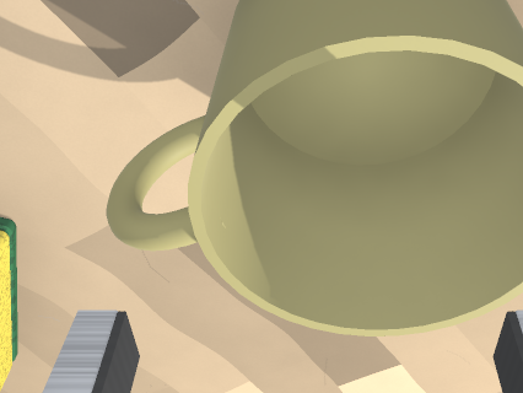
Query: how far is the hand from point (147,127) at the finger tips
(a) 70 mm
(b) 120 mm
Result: b
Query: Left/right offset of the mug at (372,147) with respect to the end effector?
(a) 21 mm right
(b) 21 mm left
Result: a
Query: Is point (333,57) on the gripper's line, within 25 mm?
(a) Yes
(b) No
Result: b
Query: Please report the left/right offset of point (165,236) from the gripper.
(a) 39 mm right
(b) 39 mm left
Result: b
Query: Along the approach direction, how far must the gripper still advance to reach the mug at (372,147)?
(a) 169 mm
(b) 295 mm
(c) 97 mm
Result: c
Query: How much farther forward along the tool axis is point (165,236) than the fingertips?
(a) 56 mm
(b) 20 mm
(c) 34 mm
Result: c
